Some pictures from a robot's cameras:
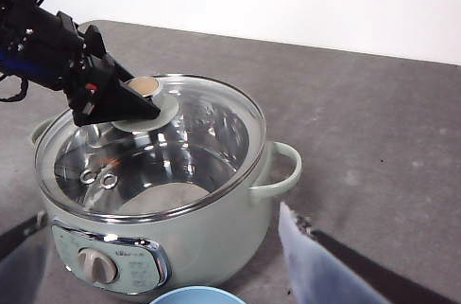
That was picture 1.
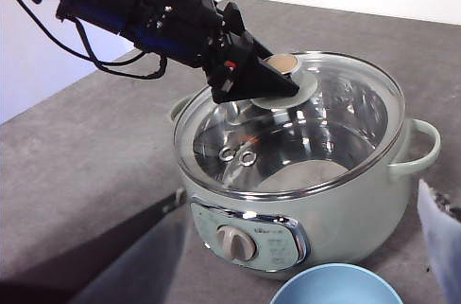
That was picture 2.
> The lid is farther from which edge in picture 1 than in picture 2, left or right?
right
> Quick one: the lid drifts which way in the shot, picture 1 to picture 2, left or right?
right
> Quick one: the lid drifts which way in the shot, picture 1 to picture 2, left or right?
right
